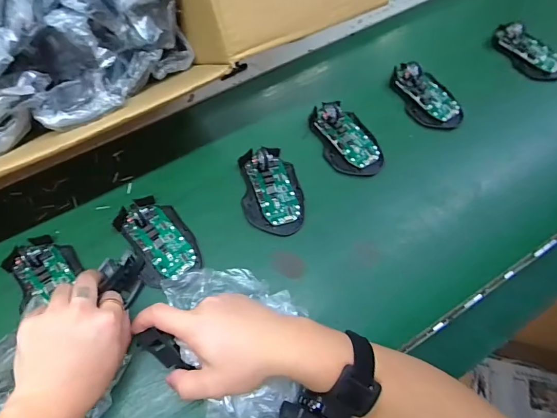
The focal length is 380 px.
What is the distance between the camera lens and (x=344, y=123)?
53.1 centimetres

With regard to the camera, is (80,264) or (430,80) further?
(430,80)

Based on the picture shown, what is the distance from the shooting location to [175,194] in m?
0.460

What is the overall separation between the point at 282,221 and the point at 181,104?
0.718 feet

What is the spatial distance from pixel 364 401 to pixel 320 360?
1.96 inches

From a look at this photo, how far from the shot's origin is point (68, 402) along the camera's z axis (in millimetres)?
265

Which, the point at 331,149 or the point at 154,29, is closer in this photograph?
the point at 154,29

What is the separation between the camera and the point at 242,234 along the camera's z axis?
0.448 meters

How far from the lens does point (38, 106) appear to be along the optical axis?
0.336 metres

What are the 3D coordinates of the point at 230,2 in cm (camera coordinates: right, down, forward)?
(-4.7, -18.9, 36.5)

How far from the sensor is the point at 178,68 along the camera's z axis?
16.84 inches

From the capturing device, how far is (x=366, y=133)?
1.761ft

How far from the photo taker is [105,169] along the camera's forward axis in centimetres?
45.9

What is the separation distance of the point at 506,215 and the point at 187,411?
451mm

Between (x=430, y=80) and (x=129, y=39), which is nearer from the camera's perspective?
(x=129, y=39)

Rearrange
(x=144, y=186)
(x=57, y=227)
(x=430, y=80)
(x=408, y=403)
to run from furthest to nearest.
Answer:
(x=430, y=80) → (x=144, y=186) → (x=57, y=227) → (x=408, y=403)

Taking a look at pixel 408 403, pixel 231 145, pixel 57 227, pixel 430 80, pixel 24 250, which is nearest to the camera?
pixel 408 403

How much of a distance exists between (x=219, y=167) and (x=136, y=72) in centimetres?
14.7

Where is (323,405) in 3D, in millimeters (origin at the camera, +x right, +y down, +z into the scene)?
(38, 171, 324)

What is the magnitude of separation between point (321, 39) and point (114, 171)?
1.193 feet

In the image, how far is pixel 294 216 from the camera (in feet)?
1.501

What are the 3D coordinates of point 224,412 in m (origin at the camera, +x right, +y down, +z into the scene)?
(-0.049, 0.182, 0.324)

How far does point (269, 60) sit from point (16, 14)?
0.345 meters
